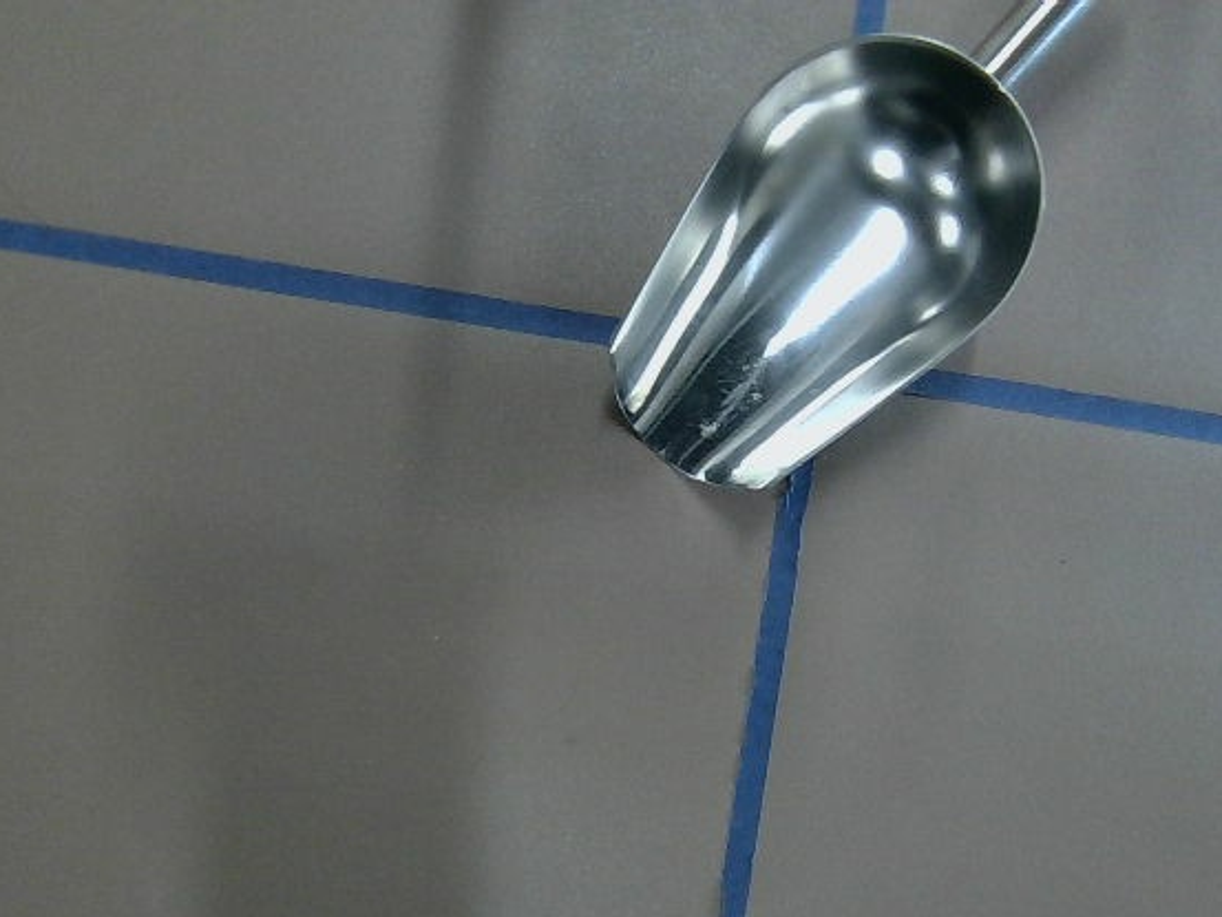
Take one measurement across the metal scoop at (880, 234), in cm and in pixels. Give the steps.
Physical size ≈ 9.6 cm
Endpoints: (727, 142), (996, 304)
Size in the image = √((996 − 727)² + (304 − 142)²) = 314 px
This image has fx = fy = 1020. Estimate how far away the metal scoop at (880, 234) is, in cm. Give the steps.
Distance = focal length × physical size / size in the image = 1020 × 9.6 / 314 = 31.2 cm
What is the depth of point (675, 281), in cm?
32.2
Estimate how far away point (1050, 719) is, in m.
0.35
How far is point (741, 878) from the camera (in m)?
0.34
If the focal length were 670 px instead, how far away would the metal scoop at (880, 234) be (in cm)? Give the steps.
Distance = focal length × physical size / size in the image = 670 × 9.6 / 314 = 20.5 cm
